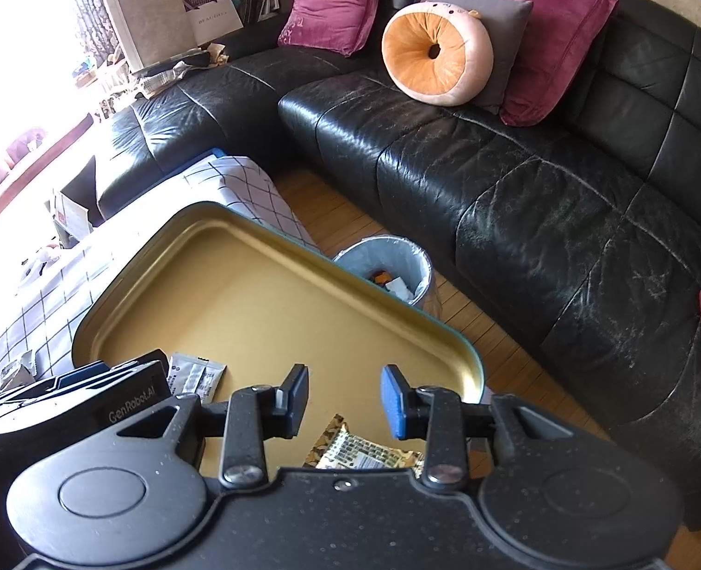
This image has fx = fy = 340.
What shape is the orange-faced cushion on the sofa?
It is round like a doughnut, with a dark spot in the middle.
At what distance from the camera does the lined waste bin at pixel x=389, y=263 appear?
79.6 cm.
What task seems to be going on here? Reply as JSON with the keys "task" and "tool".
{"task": "apparently picking up or moving small packets on a tray", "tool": "two-fingered gripper"}
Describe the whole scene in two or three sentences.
A two-fingered black gripper reaches over a gold-coloured tray holding small packets, set by a table with a checked cloth. Behind it is a black leather-look corner sofa with several cushions, and a bin stands on the wooden floor. Bright light comes in from the upper left.
Please determine how far apart the point at pixel x=195, y=377 and pixel x=542, y=107 are.
97.2 cm.
How much more distant from the viewpoint is pixel x=285, y=146 than the point at pixel x=195, y=377?
92.3 cm.
